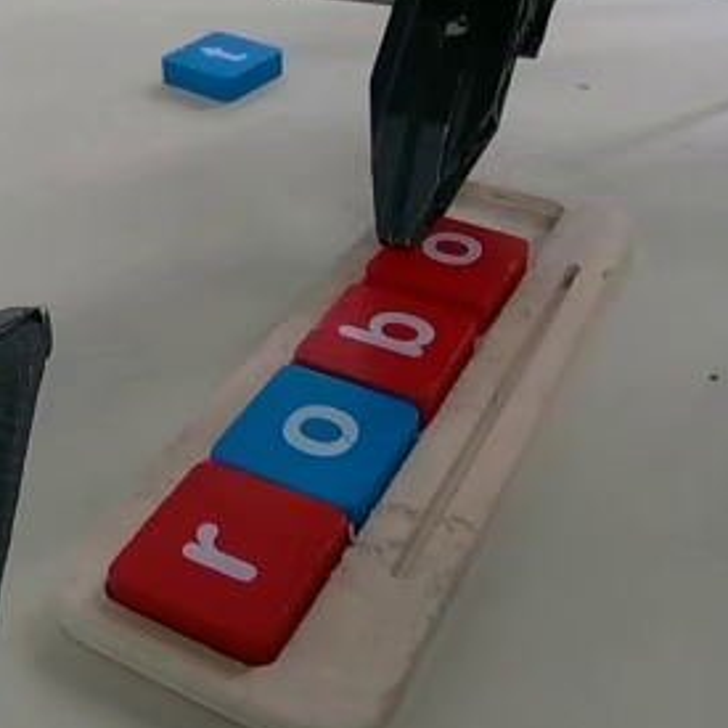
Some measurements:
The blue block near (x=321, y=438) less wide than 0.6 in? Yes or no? No
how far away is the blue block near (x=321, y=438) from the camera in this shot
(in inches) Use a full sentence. From where the picture was taken, the blue block near (x=321, y=438) is about 8.3 in away.
